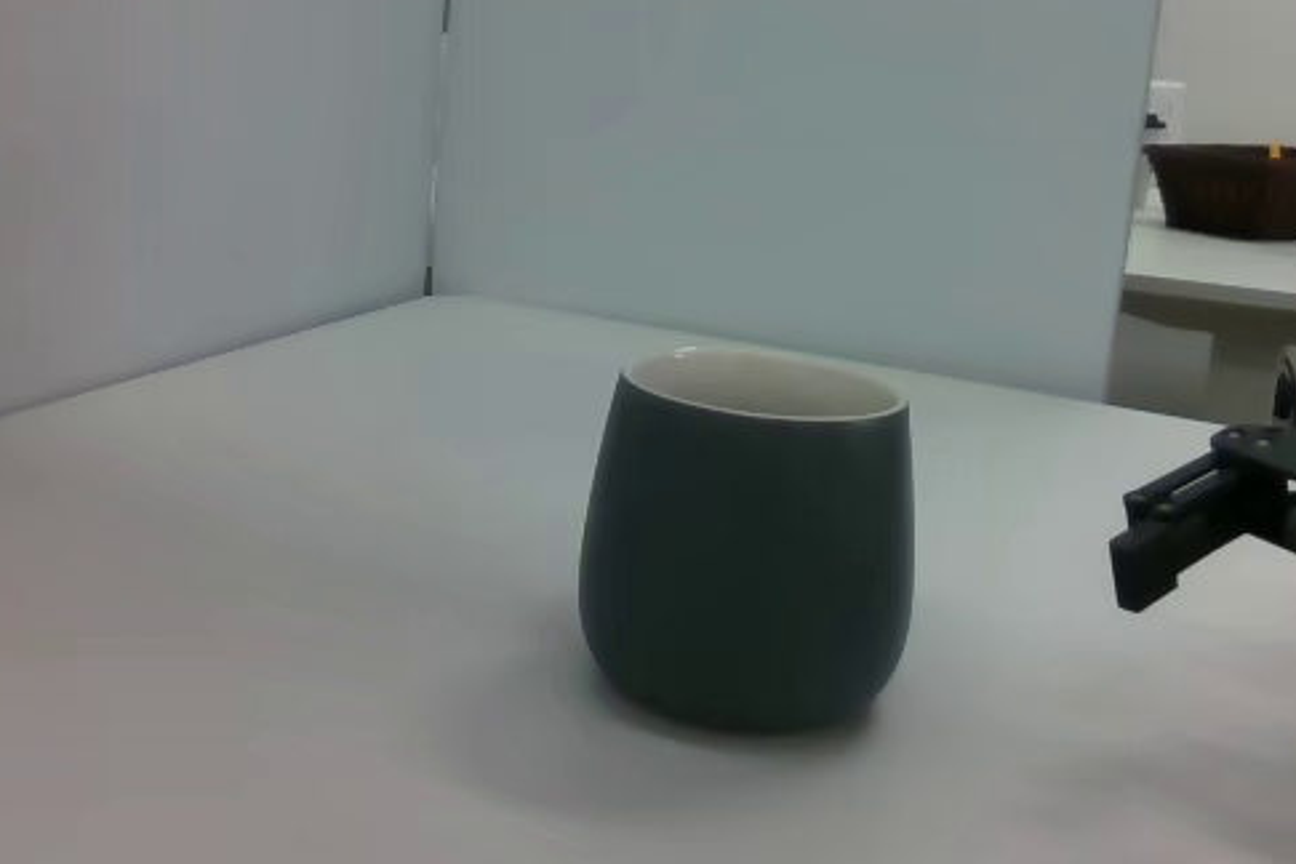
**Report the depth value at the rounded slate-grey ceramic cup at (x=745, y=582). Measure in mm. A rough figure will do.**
424 mm or so.

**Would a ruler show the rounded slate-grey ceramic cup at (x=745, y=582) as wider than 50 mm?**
Yep

